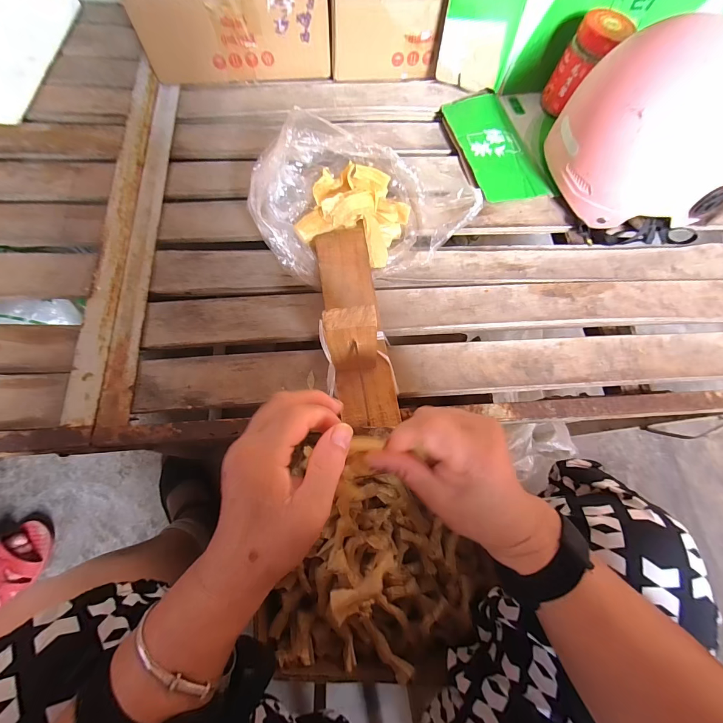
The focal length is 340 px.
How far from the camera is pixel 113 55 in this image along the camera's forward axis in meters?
0.561

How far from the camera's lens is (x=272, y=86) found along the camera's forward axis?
539 millimetres

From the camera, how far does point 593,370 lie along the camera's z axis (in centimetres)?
38.9

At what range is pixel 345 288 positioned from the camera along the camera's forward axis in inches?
15.23

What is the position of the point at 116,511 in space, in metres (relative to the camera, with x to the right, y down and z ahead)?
(-0.469, 0.287, 0.652)

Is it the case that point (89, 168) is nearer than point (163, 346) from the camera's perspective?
No

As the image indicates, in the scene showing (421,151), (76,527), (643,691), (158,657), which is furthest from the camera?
(76,527)

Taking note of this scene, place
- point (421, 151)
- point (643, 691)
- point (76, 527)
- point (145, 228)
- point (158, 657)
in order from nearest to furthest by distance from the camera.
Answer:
point (158, 657) < point (643, 691) < point (145, 228) < point (421, 151) < point (76, 527)

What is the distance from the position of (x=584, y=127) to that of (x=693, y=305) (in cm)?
25.8

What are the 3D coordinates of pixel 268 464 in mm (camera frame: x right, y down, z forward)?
(-54, 60, 199)

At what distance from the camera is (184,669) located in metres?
0.184

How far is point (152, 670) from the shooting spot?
0.597 feet

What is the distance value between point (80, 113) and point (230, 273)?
0.376 metres

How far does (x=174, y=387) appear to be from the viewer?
1.211 ft

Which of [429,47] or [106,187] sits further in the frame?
[429,47]

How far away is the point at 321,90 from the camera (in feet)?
1.732

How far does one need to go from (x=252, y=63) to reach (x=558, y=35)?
17.67 inches

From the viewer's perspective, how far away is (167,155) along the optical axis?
0.483 m

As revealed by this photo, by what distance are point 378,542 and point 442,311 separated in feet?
0.935

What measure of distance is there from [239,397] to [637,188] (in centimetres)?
53.5

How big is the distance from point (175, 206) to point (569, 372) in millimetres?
537

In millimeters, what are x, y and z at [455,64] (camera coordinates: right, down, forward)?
(139, -438, 503)

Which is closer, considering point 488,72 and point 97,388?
point 97,388
